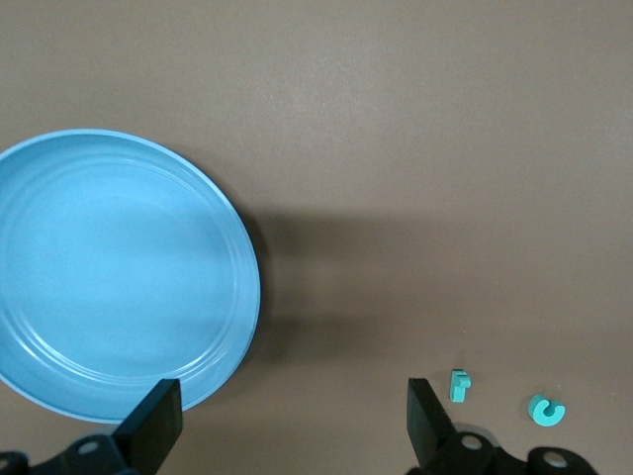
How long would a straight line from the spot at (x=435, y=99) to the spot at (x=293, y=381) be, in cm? 22.5
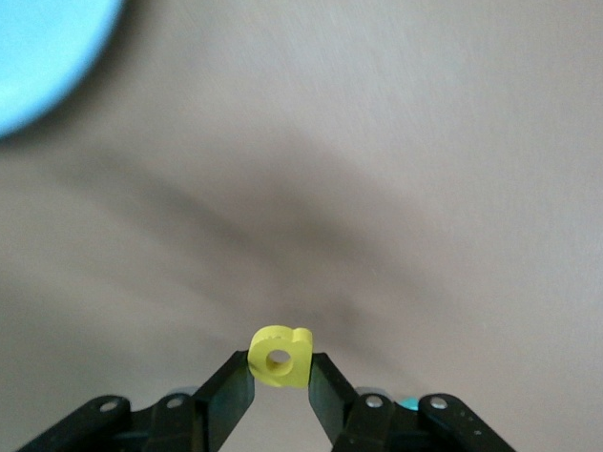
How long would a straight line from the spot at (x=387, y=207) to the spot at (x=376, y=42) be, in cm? 7.4
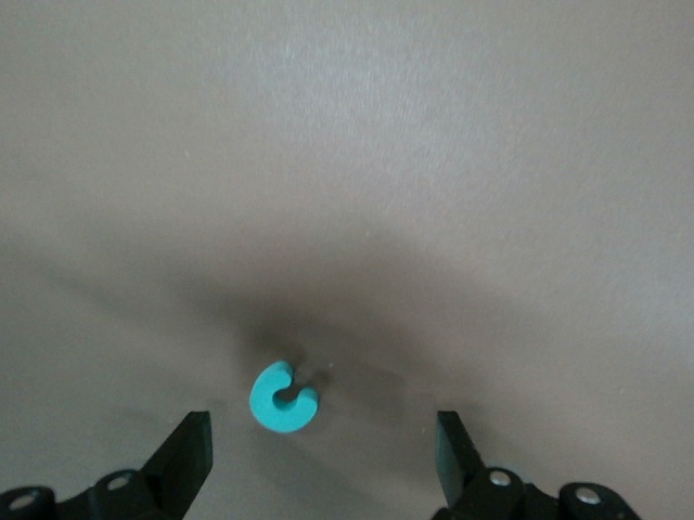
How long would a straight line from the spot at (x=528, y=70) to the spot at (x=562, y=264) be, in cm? 7.0
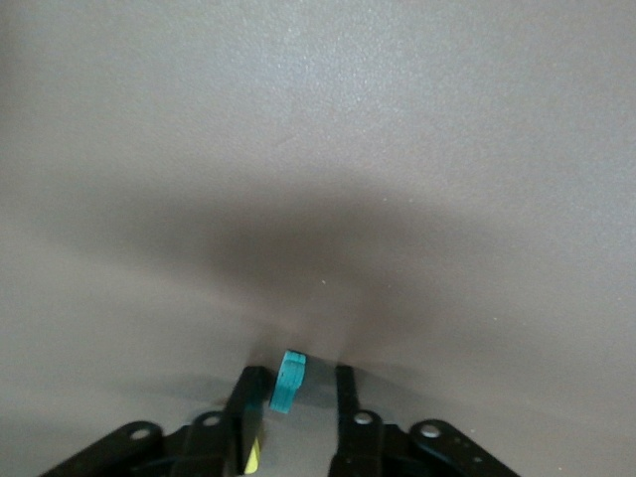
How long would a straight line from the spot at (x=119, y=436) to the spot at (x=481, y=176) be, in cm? 14.1
